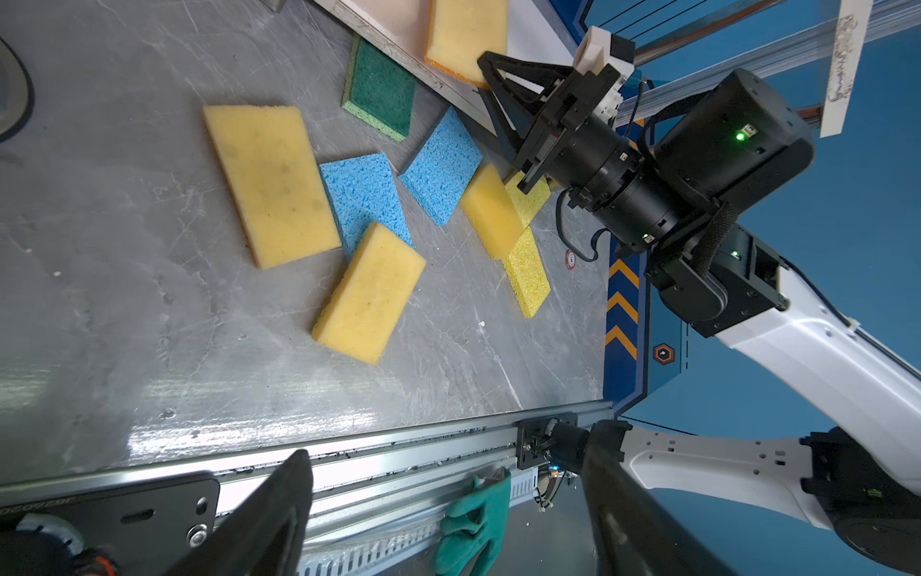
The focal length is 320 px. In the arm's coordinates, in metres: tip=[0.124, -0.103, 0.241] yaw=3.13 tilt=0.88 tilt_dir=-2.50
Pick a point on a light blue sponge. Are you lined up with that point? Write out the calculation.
Light blue sponge: pixel (436, 176)
Going straight down, the gripper lands at: (245, 355)
Offset right in the image ≈ 0.192 m
Offset up in the image ≈ 0.175 m
Image right, in the arm's axes = (cos(yaw), sin(yaw)) = (cos(3.13), sin(3.13)) = (-1.000, 0.012)
Image up, in the arm's axes = (-sin(yaw), cos(yaw)) = (-0.012, -1.000)
Move = offset right * image right + offset up * image up = 0.192 * (-1.000, 0.012) + 0.175 * (-0.012, -1.000) = (-0.194, -0.173) m
Goal = tip + move = (0.124, -0.103) + (-0.194, -0.173) = (-0.070, -0.276) m
Distance to move = sqrt((-0.194)^2 + (-0.173)^2) = 0.260 m
Lined up (within 0.02 m)? 0.260 >= 0.02, so no
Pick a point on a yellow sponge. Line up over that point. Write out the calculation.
Yellow sponge: pixel (356, 322)
Going straight down, the gripper lands at: (245, 355)
Offset right in the image ≈ 0.082 m
Offset up in the image ≈ 0.021 m
Image right, in the arm's axes = (cos(yaw), sin(yaw)) = (cos(3.13), sin(3.13)) = (-1.000, 0.012)
Image up, in the arm's axes = (-sin(yaw), cos(yaw)) = (-0.012, -1.000)
Move = offset right * image right + offset up * image up = 0.082 * (-1.000, 0.012) + 0.021 * (-0.012, -1.000) = (-0.082, -0.020) m
Goal = tip + move = (0.124, -0.103) + (-0.082, -0.020) = (0.042, -0.123) m
Distance to move = sqrt((-0.082)^2 + (-0.020)^2) = 0.084 m
Lined up to begin with (within 0.02 m)? 0.084 >= 0.02, so no
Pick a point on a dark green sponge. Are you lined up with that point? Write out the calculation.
Dark green sponge: pixel (379, 94)
Going straight down, the gripper lands at: (245, 355)
Offset right in the image ≈ 0.110 m
Offset up in the image ≈ 0.234 m
Image right, in the arm's axes = (cos(yaw), sin(yaw)) = (cos(3.13), sin(3.13)) = (-1.000, 0.012)
Image up, in the arm's axes = (-sin(yaw), cos(yaw)) = (-0.012, -1.000)
Move = offset right * image right + offset up * image up = 0.110 * (-1.000, 0.012) + 0.234 * (-0.012, -1.000) = (-0.113, -0.233) m
Goal = tip + move = (0.124, -0.103) + (-0.113, -0.233) = (0.011, -0.336) m
Distance to move = sqrt((-0.113)^2 + (-0.233)^2) = 0.259 m
Lined up (within 0.02 m)? 0.259 >= 0.02, so no
